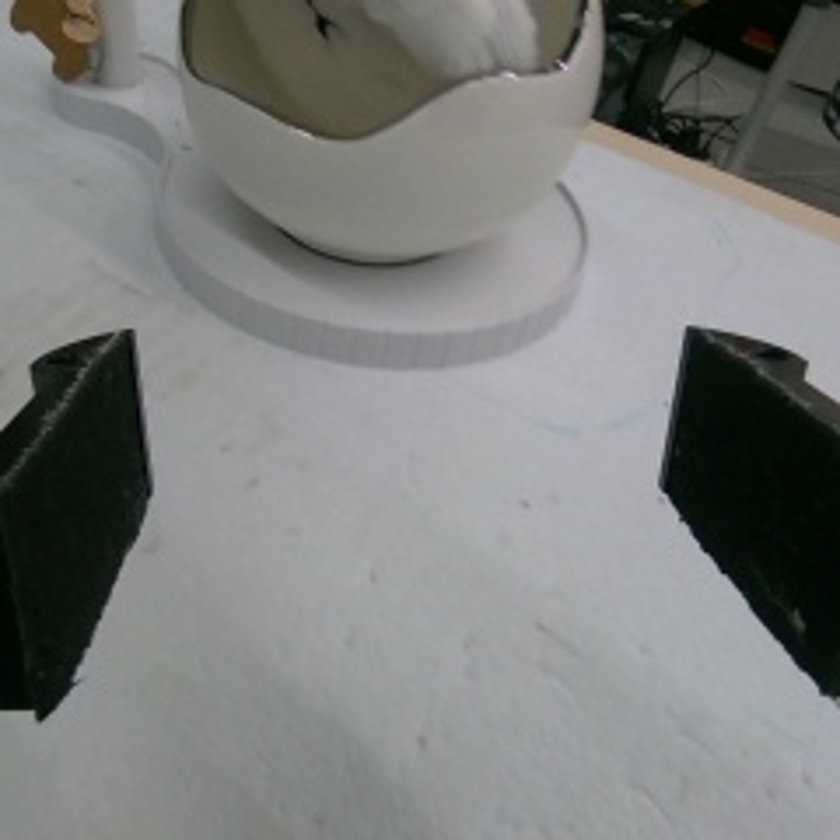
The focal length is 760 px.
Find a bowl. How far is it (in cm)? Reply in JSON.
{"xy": [390, 159], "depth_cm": 20.6}
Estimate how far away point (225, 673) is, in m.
0.170
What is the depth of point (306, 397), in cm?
23.5
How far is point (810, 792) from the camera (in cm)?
16.5
